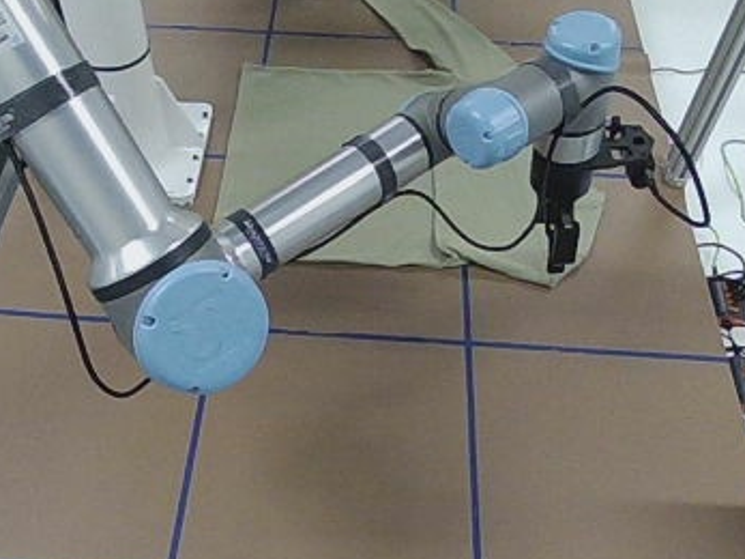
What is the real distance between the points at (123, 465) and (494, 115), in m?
0.686
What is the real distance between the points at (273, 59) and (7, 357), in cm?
85.4
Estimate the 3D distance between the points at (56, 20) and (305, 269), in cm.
74.5
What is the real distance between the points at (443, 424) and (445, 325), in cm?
18.1
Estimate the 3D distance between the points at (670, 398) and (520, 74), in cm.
60.9
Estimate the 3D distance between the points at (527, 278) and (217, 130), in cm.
66.0
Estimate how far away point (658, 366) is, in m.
1.218
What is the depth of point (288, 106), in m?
1.567
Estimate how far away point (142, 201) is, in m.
0.645
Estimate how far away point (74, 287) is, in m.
1.305
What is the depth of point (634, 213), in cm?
140.0
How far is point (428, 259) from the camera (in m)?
1.330
